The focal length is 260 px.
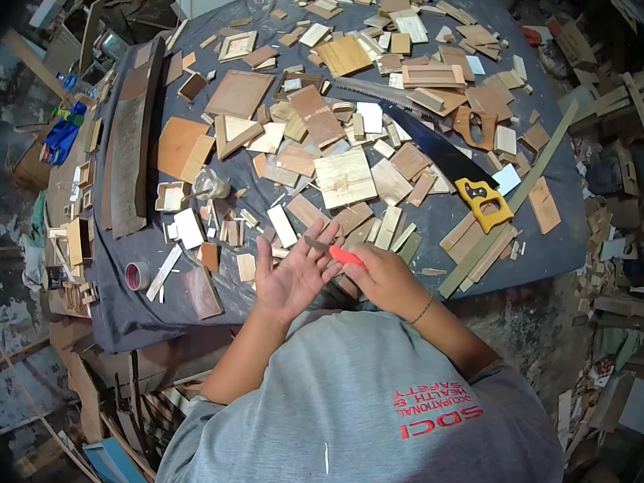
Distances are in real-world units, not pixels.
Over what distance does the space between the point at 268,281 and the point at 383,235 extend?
0.31 m

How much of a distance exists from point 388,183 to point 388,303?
0.31 meters

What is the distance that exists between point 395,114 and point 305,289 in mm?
472

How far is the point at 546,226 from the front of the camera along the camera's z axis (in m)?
0.51

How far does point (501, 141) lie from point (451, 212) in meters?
0.25

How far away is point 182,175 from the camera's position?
61.5 centimetres

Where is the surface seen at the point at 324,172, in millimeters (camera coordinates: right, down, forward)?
(4, -152, 557)

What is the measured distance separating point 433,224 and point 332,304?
0.30 m

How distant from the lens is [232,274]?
24.41 inches

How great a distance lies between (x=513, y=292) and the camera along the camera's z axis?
120.5 centimetres

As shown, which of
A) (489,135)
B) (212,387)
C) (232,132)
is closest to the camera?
(212,387)

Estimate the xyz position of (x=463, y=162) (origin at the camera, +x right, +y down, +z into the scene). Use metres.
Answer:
(0.339, -0.196, 0.541)

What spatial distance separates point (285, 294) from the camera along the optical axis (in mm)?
365

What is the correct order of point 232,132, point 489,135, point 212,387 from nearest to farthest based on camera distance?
1. point 212,387
2. point 489,135
3. point 232,132

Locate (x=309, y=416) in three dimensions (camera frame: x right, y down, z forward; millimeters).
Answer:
(-16, 165, 205)

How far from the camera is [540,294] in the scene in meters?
1.16

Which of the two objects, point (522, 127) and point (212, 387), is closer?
point (212, 387)

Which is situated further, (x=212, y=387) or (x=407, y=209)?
(x=407, y=209)

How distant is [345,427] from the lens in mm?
190

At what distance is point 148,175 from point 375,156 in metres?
0.67

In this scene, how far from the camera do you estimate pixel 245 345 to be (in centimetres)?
36.0

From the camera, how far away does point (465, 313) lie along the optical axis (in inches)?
48.43
